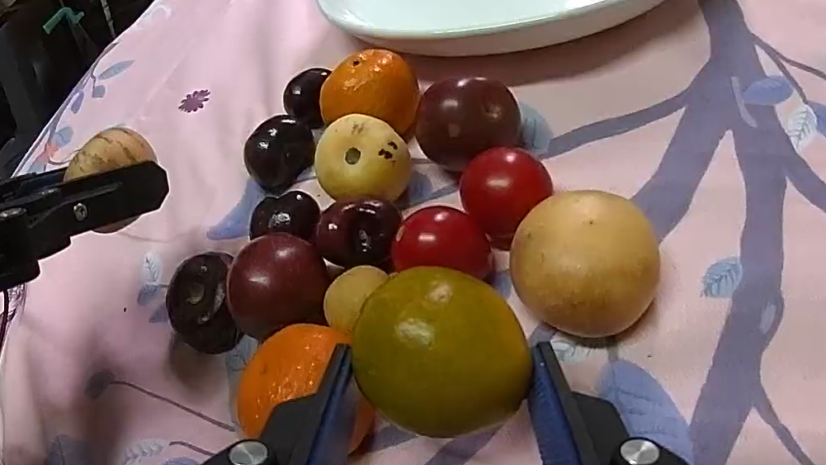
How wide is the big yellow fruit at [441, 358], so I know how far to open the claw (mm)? 37 mm
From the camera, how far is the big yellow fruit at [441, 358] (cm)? 9.8 cm
